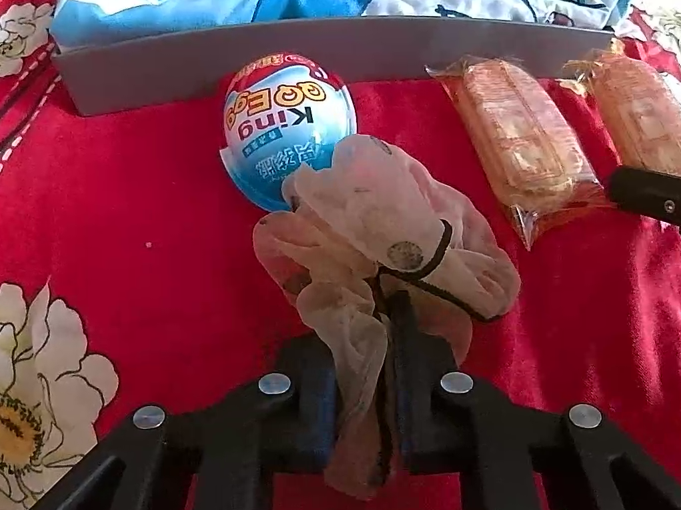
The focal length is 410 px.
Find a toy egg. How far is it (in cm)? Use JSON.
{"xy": [289, 111], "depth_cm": 13.0}
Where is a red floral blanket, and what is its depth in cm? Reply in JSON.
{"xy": [44, 271], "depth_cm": 12.0}
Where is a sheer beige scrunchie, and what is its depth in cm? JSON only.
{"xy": [367, 213], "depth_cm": 10.8}
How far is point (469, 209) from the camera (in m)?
0.132
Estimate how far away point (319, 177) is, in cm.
11.0
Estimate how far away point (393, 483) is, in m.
0.098
